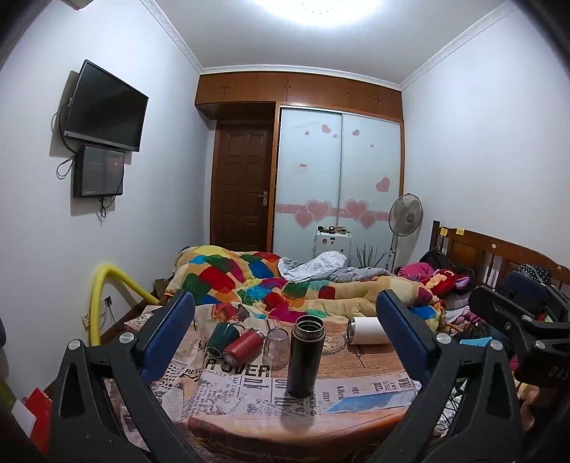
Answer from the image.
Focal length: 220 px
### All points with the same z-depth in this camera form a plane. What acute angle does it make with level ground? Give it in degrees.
78°

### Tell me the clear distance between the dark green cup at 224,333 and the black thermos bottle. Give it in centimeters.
19.2 centimetres

